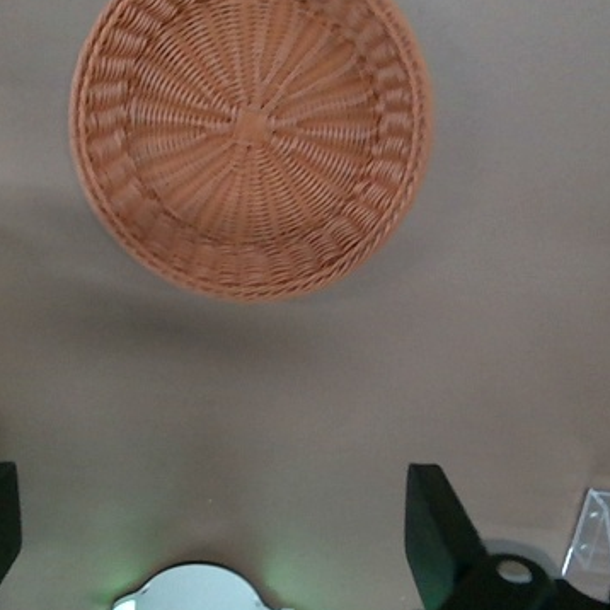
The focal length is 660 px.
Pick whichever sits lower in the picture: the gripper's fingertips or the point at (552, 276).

the gripper's fingertips

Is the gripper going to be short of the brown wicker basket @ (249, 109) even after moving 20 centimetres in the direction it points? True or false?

true

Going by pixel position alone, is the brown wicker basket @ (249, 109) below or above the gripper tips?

above

